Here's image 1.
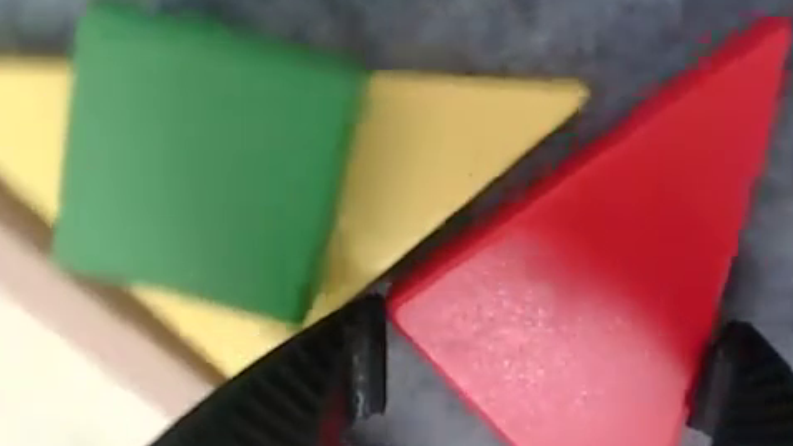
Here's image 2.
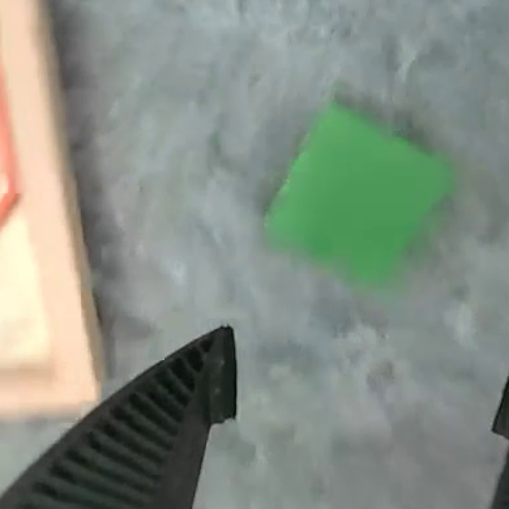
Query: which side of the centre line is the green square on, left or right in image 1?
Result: left
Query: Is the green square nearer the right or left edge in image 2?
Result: right
